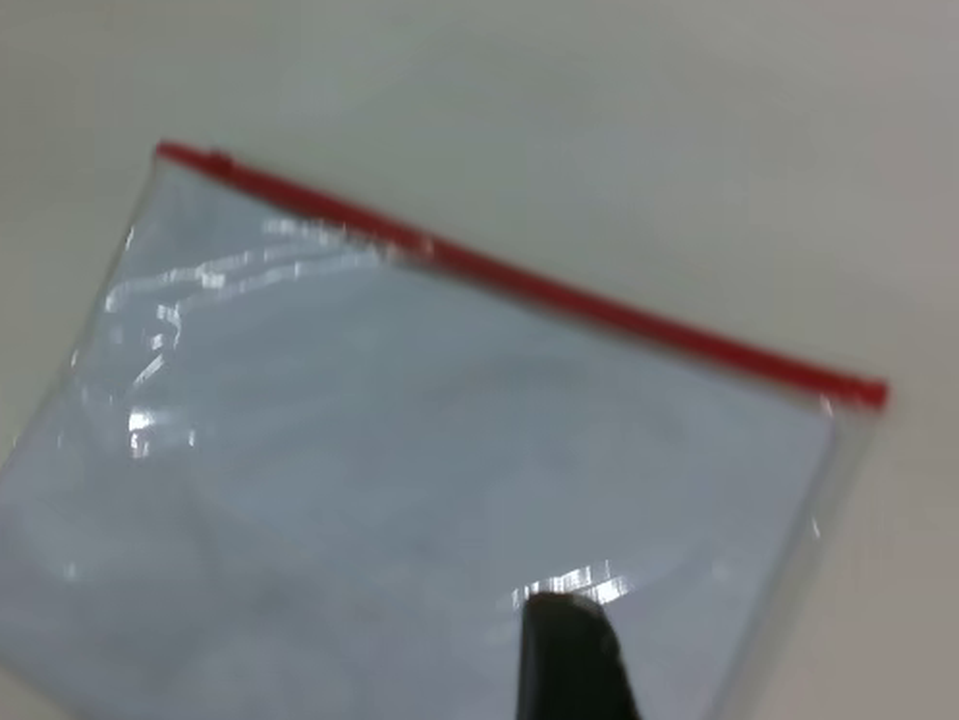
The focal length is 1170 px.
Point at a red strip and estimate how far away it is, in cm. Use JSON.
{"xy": [867, 392], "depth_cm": 38.9}
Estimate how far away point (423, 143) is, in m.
0.488
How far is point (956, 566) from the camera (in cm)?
36.3
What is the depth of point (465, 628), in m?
0.400
